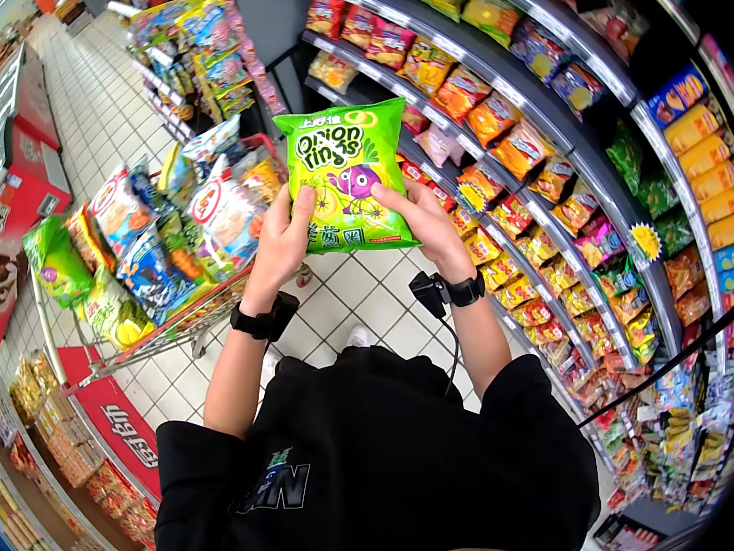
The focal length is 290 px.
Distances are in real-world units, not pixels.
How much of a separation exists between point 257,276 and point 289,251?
5.1 cm

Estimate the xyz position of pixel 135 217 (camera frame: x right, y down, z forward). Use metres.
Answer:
(-0.497, -0.127, 0.473)

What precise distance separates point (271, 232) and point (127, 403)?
1.758m

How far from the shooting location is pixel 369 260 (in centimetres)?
157.9

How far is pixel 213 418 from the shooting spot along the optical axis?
1.033ft

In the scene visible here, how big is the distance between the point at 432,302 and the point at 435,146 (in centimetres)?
82.0

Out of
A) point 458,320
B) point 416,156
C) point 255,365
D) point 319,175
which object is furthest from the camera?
point 416,156

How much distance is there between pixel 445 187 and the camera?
1.119m

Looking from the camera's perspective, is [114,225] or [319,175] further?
[114,225]

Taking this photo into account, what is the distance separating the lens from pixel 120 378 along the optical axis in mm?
1222

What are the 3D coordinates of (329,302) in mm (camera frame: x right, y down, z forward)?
(-191, 138, 1465)

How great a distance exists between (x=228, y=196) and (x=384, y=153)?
1.368 ft

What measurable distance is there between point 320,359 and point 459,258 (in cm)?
118.3

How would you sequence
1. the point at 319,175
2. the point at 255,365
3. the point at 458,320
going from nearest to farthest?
the point at 319,175
the point at 255,365
the point at 458,320

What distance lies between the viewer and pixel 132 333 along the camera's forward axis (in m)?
0.518

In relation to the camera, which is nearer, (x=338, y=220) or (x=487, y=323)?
(x=338, y=220)

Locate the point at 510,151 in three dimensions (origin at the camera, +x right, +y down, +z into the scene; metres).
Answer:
(0.443, -0.368, 0.745)

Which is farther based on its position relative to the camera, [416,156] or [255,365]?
[416,156]

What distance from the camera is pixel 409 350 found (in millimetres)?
1425

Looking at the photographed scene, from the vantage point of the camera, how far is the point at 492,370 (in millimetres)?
408

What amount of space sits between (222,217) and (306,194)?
14.64 inches

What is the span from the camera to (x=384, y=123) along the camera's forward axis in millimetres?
298

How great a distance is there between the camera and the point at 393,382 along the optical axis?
1.292 feet
